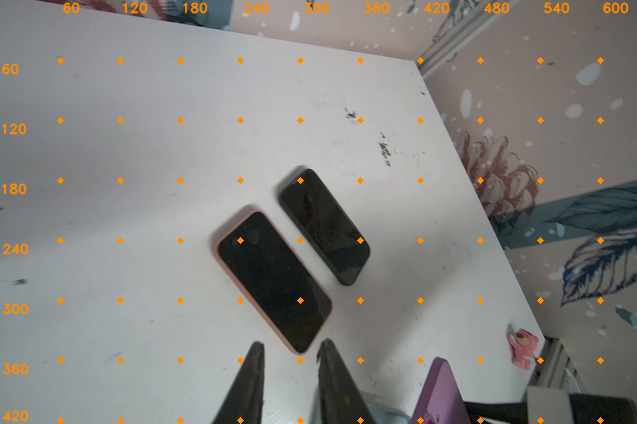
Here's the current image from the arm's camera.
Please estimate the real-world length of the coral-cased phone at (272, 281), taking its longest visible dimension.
14.8 centimeters.
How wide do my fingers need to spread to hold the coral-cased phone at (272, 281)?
7.2 centimeters.
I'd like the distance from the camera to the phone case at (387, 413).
30.6 centimeters.
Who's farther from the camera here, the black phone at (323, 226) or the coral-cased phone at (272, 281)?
The black phone.
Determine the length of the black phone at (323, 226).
14.9 centimeters.
